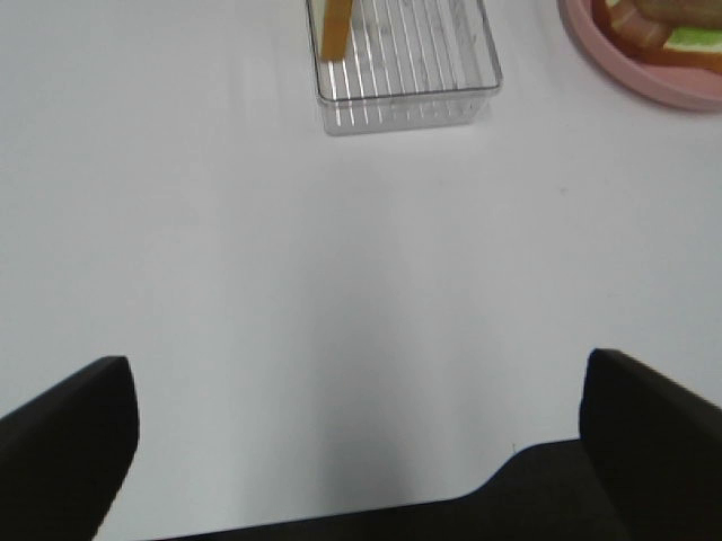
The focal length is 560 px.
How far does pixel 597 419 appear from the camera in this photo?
0.12 meters

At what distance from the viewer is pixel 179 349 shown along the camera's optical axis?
0.37 meters

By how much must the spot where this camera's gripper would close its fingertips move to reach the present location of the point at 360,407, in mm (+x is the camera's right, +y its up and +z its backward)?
(1, -73, -241)

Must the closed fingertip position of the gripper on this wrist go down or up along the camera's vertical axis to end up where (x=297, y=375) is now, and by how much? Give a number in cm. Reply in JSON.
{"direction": "down", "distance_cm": 5.4}

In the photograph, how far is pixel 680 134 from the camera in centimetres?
45.4

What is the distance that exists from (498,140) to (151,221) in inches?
10.62

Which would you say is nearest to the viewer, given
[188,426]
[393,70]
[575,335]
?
[188,426]

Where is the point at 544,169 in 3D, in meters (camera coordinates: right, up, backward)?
(0.145, 0.060, -0.435)

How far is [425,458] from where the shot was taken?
0.35 meters

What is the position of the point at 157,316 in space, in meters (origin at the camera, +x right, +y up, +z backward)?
(-0.135, -0.047, -0.376)

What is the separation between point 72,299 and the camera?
0.38 m

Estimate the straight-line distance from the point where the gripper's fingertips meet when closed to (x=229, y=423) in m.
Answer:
0.26

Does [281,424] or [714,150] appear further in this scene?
[714,150]

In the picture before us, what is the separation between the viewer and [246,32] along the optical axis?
1.505ft

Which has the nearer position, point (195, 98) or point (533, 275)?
point (533, 275)

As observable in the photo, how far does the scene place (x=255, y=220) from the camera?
40.5 cm

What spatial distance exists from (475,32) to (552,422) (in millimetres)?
292

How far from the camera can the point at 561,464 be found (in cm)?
35.8

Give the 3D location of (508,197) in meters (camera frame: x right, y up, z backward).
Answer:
(0.114, 0.037, -0.425)

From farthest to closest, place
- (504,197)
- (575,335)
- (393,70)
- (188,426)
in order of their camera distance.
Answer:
(393,70) → (504,197) → (575,335) → (188,426)

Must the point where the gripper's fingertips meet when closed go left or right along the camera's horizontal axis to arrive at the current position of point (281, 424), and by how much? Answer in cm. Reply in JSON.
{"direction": "left", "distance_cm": 4.9}

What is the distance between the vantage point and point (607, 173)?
1.436 ft

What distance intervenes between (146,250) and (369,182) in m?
0.17

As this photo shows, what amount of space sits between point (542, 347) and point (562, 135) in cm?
17.4

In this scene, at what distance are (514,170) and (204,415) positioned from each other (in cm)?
28.6

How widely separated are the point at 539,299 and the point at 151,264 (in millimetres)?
274

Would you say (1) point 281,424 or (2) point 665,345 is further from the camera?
(2) point 665,345
